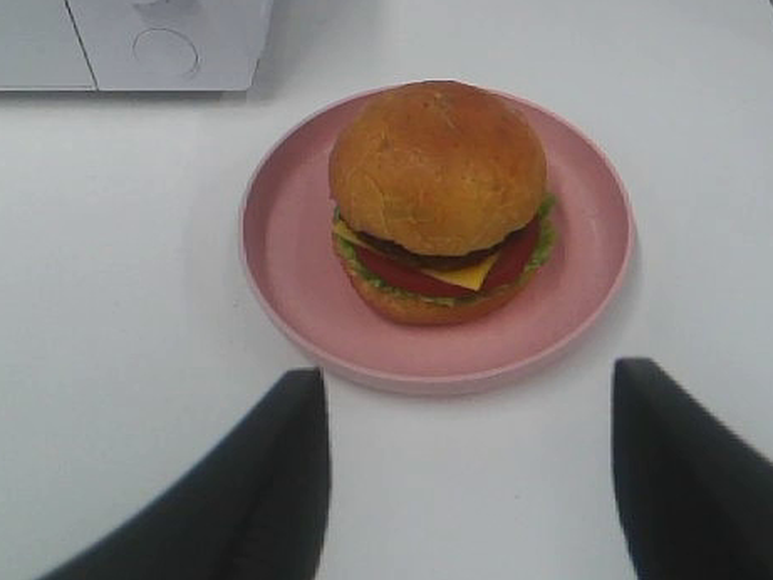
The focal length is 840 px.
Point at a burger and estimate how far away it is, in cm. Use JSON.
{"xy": [436, 173], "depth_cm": 36.5}
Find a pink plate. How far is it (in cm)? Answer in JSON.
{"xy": [306, 292], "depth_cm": 42.4}
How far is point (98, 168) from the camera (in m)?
0.49
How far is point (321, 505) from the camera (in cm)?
11.0
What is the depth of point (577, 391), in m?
0.40
